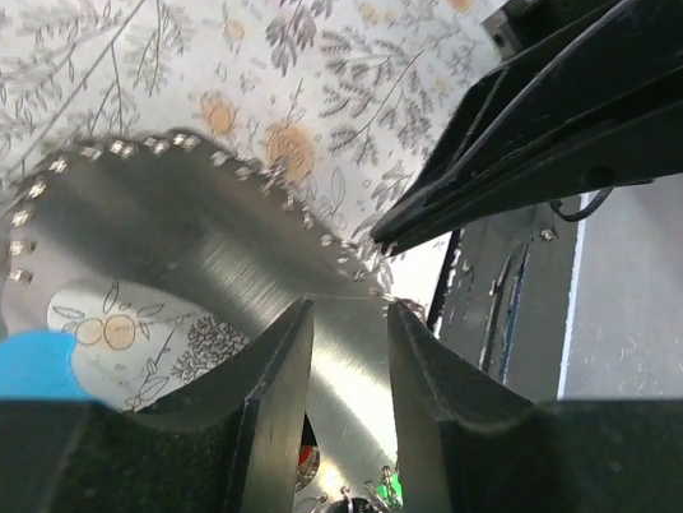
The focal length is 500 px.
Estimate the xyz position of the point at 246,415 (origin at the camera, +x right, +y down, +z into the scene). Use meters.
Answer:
(-0.013, 0.022, 0.071)

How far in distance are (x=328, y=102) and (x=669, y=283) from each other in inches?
16.47

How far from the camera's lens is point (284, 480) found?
0.096 m

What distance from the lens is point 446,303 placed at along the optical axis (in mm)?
289

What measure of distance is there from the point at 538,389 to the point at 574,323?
72mm

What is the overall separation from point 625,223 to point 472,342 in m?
0.255

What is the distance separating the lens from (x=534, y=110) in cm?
14.1

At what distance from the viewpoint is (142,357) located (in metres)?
0.187

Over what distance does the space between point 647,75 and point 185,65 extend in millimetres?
183

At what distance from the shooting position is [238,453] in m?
0.062

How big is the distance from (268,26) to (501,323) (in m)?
0.223

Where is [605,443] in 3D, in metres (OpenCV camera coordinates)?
(0.018, 0.013, 0.033)

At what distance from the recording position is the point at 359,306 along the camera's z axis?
0.180 m

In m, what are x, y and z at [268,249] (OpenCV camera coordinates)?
(-0.025, -0.002, 0.168)

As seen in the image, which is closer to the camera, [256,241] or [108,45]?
[256,241]

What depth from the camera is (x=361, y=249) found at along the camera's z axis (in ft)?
0.850

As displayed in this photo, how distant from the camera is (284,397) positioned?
0.312ft

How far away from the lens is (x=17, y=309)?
0.167 m

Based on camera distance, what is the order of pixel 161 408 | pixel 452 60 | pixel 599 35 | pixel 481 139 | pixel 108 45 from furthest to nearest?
1. pixel 452 60
2. pixel 108 45
3. pixel 481 139
4. pixel 599 35
5. pixel 161 408

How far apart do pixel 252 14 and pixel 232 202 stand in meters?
0.134

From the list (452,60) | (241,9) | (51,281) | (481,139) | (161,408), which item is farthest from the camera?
(452,60)

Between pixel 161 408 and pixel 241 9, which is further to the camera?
pixel 241 9

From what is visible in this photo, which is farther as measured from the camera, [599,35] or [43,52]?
[43,52]
